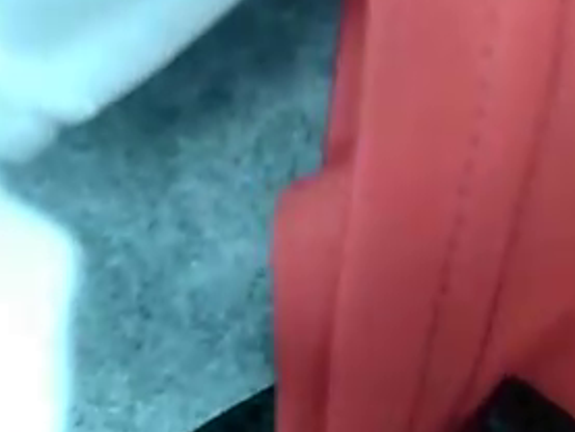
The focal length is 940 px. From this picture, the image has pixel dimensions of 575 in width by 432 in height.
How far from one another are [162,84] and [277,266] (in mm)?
24

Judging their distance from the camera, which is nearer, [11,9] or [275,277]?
[11,9]

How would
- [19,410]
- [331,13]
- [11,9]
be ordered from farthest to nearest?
1. [19,410]
2. [331,13]
3. [11,9]

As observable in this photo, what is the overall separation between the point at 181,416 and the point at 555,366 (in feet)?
0.156

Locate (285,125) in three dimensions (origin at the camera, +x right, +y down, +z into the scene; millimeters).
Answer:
(0, -10, 105)

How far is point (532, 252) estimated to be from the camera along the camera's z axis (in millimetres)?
104

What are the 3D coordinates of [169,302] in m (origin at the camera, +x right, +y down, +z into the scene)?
(-0.014, 0.010, 0.114)

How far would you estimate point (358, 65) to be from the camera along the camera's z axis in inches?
3.97

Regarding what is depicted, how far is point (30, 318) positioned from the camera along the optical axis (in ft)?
0.381

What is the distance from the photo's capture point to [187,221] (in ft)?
0.361

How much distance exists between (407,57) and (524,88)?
1.2 cm

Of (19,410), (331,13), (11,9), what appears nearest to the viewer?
(11,9)

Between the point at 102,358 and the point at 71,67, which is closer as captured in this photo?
the point at 71,67

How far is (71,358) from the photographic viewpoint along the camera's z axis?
0.118 metres

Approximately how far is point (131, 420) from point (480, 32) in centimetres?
6.5

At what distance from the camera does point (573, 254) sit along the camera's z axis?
106mm

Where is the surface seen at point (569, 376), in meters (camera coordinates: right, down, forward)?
(0.035, 0.020, 0.114)

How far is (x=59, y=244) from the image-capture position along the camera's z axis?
0.112 m

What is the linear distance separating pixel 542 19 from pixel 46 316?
0.067m

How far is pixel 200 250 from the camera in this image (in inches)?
4.39

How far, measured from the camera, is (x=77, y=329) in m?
0.116
